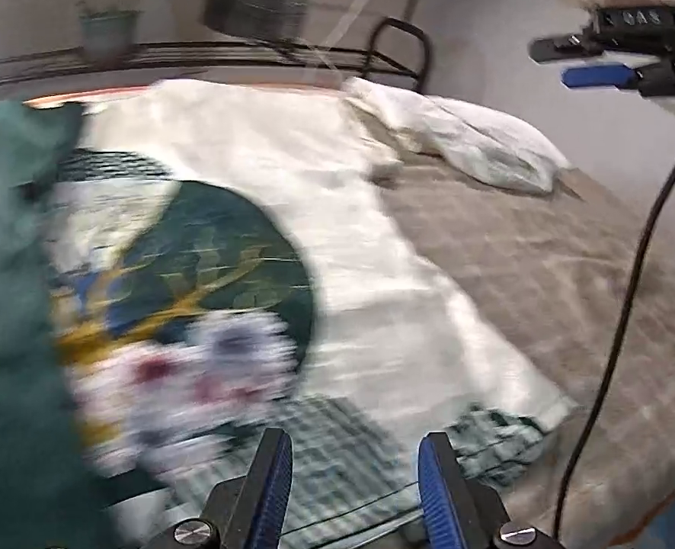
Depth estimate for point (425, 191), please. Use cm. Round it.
Point (425, 191) sits about 48 cm away.

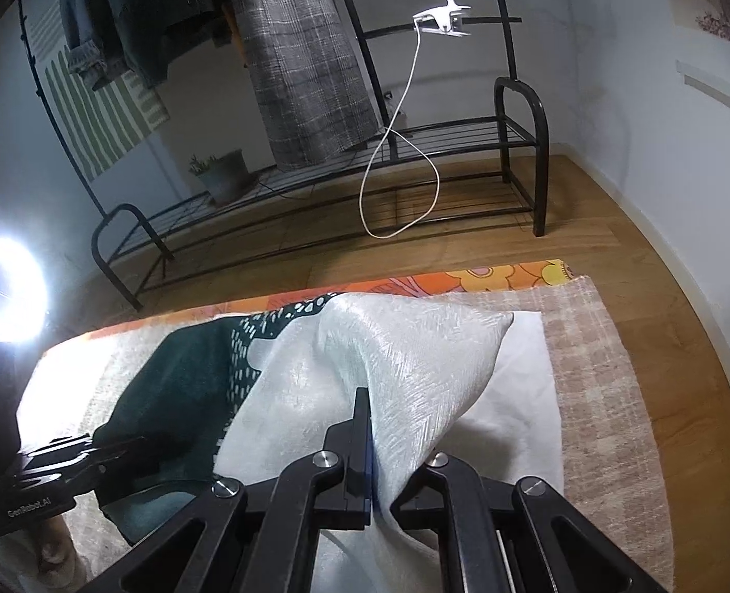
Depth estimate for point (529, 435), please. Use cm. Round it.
Point (529, 435) sits about 14 cm away.

